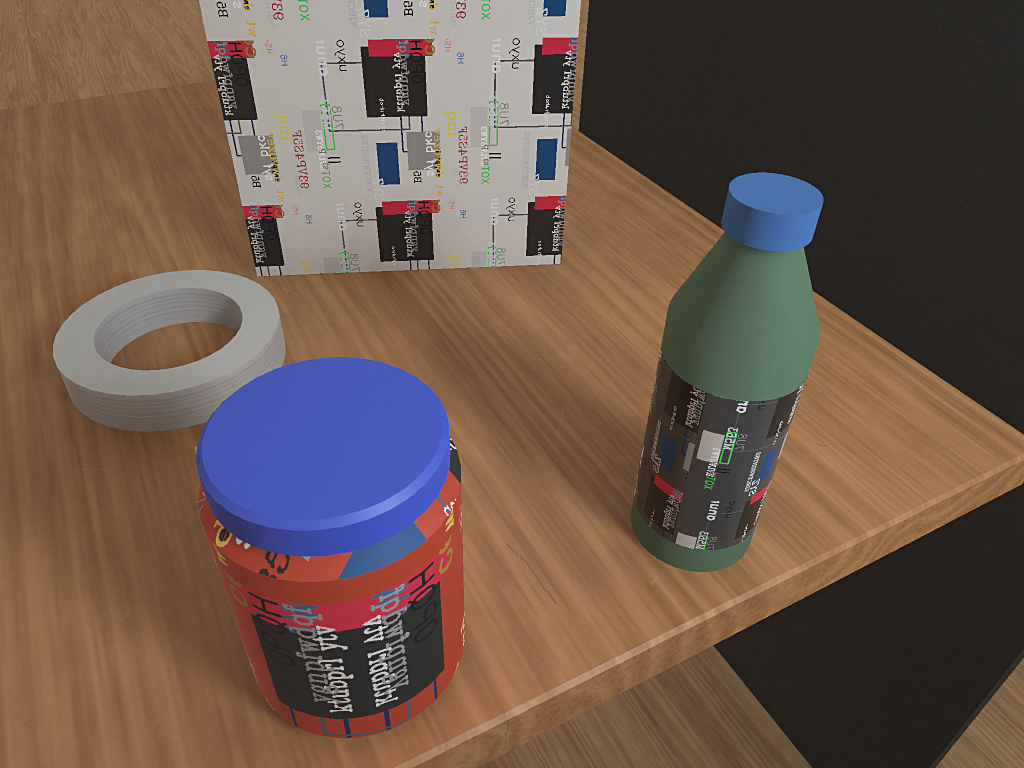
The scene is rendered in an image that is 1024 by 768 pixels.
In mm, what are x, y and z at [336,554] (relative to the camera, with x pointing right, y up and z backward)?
(-49, -47, -220)

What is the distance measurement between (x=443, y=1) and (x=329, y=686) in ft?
1.125

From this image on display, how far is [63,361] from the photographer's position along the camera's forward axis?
40.2 cm

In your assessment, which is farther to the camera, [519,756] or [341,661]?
[519,756]

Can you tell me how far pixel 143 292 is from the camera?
0.452 metres

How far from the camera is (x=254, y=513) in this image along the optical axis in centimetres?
21.1

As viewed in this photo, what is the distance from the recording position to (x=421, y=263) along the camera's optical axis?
20.43 inches

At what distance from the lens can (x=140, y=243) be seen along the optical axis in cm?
54.0

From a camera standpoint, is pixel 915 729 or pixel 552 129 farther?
pixel 915 729

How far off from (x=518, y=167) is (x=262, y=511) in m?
0.327

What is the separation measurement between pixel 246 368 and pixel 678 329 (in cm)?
23.3

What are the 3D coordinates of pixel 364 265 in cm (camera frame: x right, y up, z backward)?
(-9.6, 7.7, -51.5)

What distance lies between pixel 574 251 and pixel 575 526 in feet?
0.802

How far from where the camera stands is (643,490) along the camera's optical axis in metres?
0.337

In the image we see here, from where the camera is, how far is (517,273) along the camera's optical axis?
52.3 cm

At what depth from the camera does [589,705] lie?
31.9cm

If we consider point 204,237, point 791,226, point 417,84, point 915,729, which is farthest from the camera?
point 915,729
